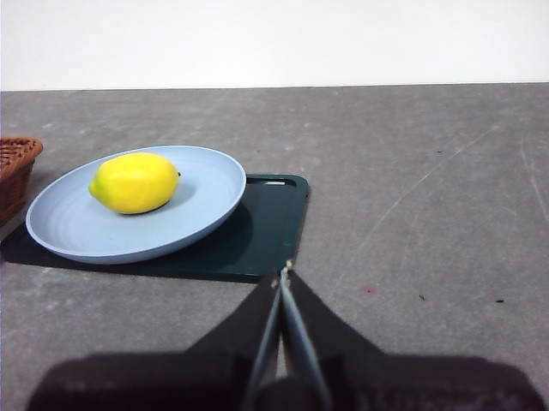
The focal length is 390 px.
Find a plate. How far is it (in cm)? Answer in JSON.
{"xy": [196, 211], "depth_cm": 37.3}
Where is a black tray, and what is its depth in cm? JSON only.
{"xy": [266, 228], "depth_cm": 35.2}
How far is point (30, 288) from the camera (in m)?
0.310
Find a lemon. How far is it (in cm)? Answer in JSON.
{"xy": [134, 182], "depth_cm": 34.0}
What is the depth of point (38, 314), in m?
0.286
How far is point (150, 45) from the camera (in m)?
0.729
